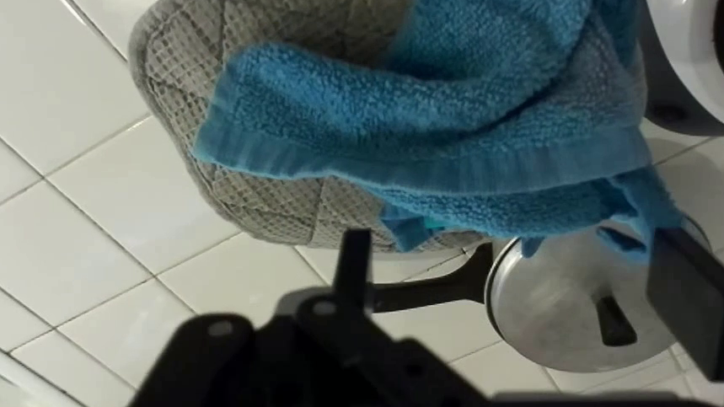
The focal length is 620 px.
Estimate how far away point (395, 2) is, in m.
0.23
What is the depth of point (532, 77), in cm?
20.0
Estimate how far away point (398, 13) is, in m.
0.23
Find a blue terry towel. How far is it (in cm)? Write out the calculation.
Pixel: (482, 131)
Edge pixels: (223, 73), (639, 53)
Span in pixels = √((639 − 223)² + (73 − 53)²) = 416 px
Real span ≈ 14.9 cm
Depth = focal length × real span / span in pixels = 620 × 14.9 / 416 = 22.2 cm
